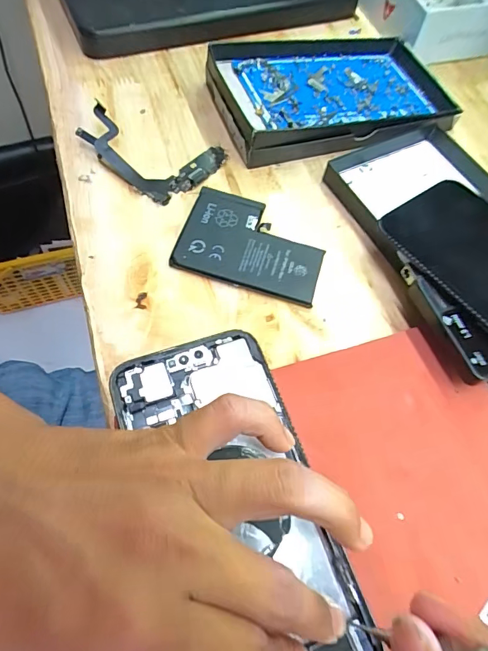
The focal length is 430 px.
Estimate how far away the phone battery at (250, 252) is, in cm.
26.9
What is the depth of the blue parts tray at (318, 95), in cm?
32.0
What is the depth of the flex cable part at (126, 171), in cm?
29.4
